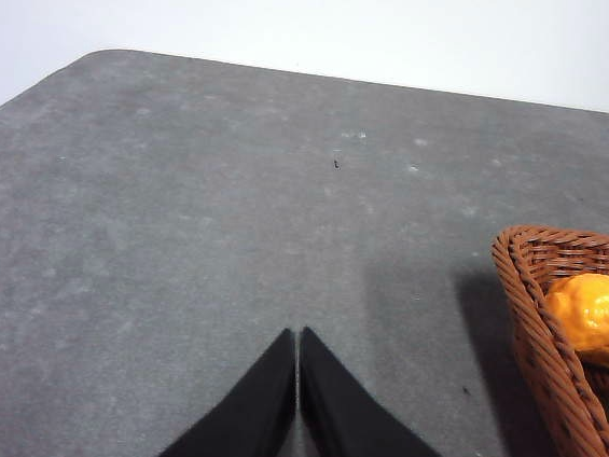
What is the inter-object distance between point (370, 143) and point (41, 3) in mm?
510

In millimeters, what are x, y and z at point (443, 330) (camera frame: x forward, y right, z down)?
(308, 87, 64)

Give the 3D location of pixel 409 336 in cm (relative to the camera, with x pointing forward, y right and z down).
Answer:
(30.0, 6.4, 6.6)

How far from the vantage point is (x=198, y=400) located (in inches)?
9.63

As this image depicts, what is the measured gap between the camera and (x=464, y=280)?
352 millimetres

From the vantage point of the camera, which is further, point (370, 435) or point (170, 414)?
point (170, 414)

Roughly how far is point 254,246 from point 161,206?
8.6 centimetres

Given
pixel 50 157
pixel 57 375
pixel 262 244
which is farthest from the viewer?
pixel 50 157

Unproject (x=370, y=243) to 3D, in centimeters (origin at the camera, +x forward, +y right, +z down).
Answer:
(37.7, 5.1, 1.1)

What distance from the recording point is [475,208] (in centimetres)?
44.1

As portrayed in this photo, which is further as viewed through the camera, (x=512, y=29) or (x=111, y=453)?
(x=512, y=29)

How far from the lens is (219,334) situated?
0.927ft

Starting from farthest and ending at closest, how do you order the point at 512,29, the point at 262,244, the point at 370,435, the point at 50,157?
the point at 512,29, the point at 50,157, the point at 262,244, the point at 370,435

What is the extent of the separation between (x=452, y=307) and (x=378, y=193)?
147mm

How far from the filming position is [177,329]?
0.282m

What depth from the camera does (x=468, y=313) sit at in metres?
0.324

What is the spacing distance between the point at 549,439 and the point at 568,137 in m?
0.482

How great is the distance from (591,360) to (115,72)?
0.601 m

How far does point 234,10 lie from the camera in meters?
0.670

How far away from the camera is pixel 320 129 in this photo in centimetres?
55.0

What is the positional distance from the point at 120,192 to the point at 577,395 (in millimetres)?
336

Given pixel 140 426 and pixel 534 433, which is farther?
pixel 534 433

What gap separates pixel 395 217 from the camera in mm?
414
